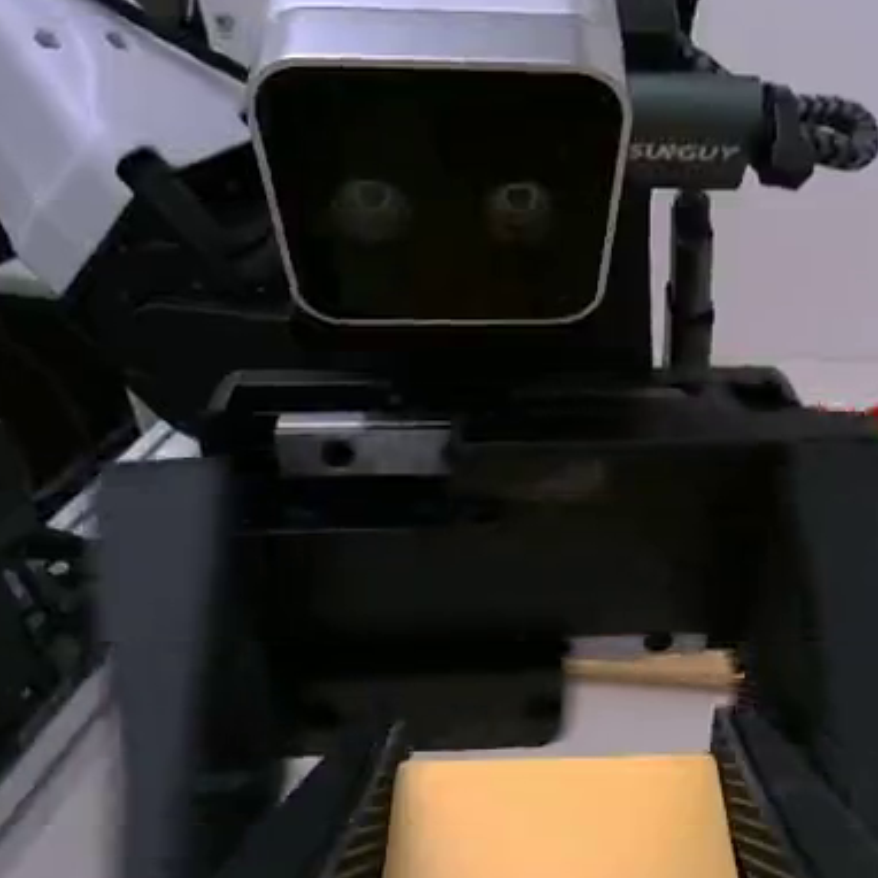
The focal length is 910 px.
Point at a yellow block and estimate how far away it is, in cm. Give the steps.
Location: (538, 863)
Opposite edges: (387, 864), (732, 864)
Span in pixels = 732 - 387 = 345 px
Actual span ~ 3.1 cm
Distance from the camera = focal length * actual span / span in pixels = 910 * 3.1 / 345 = 8.2 cm
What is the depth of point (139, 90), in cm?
23.2
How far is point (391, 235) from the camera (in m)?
0.116
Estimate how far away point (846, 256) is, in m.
0.748
